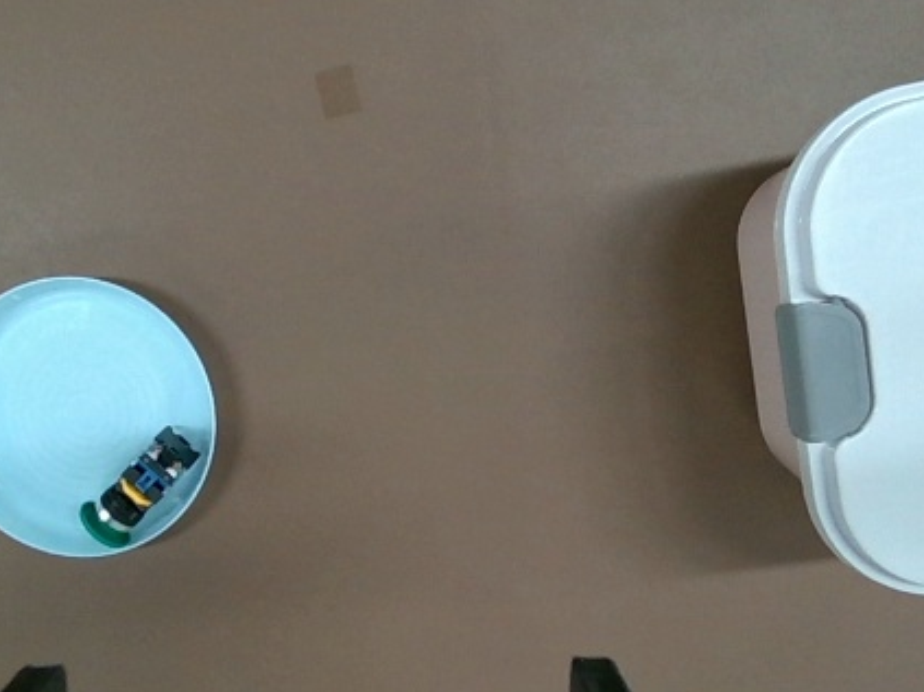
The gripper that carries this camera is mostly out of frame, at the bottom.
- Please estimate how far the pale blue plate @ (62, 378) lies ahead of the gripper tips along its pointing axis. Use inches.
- 15.6 inches
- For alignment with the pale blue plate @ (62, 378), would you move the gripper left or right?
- left
